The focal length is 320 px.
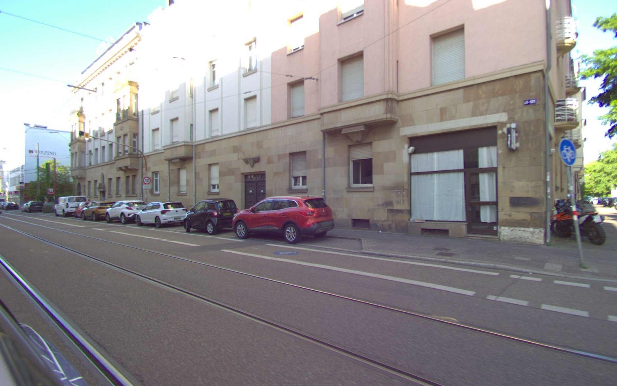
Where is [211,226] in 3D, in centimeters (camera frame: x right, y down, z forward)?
(-404, 148, 1406)

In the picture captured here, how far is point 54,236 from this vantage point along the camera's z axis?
1451cm

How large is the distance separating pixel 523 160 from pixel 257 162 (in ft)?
40.5

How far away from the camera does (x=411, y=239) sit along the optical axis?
1131 cm

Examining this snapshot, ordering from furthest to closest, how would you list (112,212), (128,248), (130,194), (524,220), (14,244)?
(130,194)
(112,212)
(14,244)
(128,248)
(524,220)

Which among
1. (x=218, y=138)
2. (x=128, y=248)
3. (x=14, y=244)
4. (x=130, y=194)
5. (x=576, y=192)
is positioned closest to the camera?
(x=576, y=192)

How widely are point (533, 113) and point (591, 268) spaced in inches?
196

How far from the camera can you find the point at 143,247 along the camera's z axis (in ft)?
34.6

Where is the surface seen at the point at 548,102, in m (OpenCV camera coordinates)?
(7.53, -2.67, 9.89)

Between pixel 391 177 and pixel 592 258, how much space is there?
6399mm

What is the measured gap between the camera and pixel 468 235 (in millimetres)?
10767

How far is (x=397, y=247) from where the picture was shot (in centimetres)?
971

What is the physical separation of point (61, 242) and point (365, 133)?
12684 millimetres

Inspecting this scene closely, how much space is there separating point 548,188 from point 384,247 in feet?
17.3

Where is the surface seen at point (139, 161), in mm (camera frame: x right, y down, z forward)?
(-14761, -2644, 28813)

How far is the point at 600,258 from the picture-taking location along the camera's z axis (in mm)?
7563

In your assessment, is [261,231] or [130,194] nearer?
[261,231]

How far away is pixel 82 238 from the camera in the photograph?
45.9ft

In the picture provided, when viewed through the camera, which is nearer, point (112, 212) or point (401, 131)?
point (401, 131)

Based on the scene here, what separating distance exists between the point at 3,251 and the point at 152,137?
18.8m

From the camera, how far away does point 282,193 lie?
16677mm

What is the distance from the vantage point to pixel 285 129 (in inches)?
652

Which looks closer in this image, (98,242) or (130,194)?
(98,242)
